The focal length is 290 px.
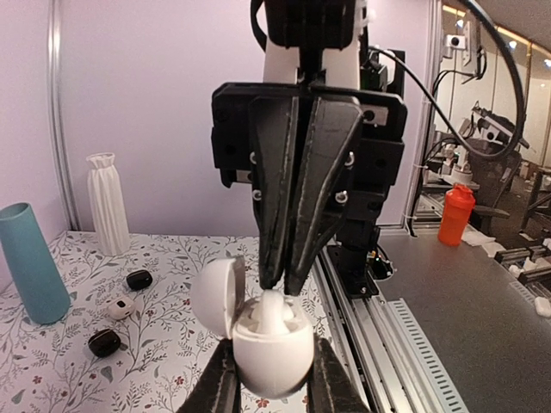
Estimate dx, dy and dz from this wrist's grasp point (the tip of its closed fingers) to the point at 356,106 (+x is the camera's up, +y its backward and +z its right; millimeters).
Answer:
(93, -24, 36)

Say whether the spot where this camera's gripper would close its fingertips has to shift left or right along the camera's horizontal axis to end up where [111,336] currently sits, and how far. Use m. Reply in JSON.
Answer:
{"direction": "left", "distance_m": 0.258}

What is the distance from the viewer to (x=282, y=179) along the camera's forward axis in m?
0.101

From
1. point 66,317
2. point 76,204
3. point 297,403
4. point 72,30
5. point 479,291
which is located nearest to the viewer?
point 297,403

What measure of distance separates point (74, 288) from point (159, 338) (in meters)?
0.251

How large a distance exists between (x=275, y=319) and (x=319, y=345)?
0.075ft

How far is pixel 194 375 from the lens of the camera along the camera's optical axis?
366 millimetres

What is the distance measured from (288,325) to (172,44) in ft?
2.399

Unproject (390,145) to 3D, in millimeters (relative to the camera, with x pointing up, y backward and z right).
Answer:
(29, -139, 59)

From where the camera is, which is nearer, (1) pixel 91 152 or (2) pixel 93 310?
(2) pixel 93 310

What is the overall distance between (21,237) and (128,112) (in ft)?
1.445

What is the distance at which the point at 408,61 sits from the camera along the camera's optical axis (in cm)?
66.3

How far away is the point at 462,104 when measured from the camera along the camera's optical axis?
3.330m

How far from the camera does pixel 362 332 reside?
0.460 m

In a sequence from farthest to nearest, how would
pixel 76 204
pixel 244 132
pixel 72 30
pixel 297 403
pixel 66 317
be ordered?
1. pixel 76 204
2. pixel 72 30
3. pixel 66 317
4. pixel 297 403
5. pixel 244 132

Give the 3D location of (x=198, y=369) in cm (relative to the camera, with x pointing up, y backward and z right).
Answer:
(-24.8, -37.8, -11.0)

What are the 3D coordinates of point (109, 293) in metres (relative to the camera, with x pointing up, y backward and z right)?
(-0.184, -0.511, -0.329)

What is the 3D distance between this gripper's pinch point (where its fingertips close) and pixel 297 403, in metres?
0.326

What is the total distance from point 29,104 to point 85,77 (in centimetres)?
16.9

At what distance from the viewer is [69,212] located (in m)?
0.738

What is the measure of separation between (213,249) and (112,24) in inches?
25.36

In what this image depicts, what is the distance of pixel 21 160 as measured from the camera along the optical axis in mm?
530

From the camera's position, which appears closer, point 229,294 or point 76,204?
point 229,294

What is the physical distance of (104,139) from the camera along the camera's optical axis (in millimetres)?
696

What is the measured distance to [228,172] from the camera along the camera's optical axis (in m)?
0.171

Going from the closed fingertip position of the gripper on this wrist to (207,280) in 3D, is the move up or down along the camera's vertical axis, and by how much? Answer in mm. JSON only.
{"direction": "up", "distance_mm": 30}

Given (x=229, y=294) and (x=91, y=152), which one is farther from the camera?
(x=91, y=152)
